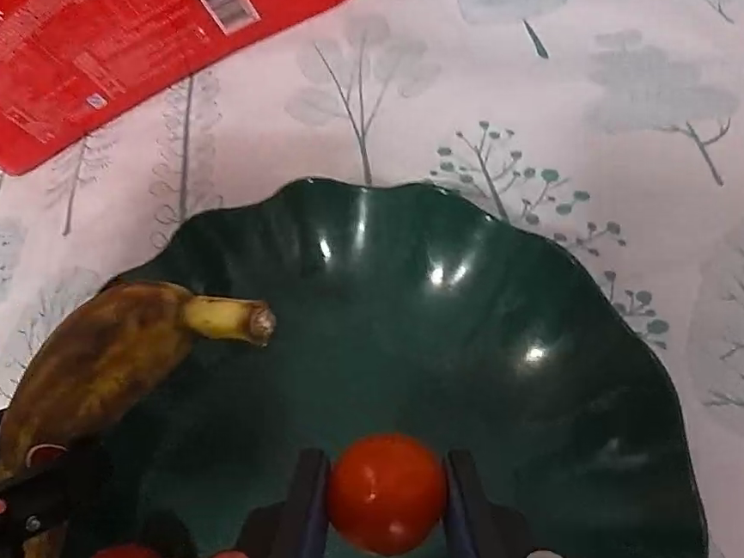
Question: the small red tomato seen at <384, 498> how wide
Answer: 2.5 cm

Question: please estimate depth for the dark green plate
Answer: 16.4 cm

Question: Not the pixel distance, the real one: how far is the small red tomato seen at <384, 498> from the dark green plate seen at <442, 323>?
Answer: 7.4 cm

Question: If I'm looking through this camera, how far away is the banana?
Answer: 13.9 cm

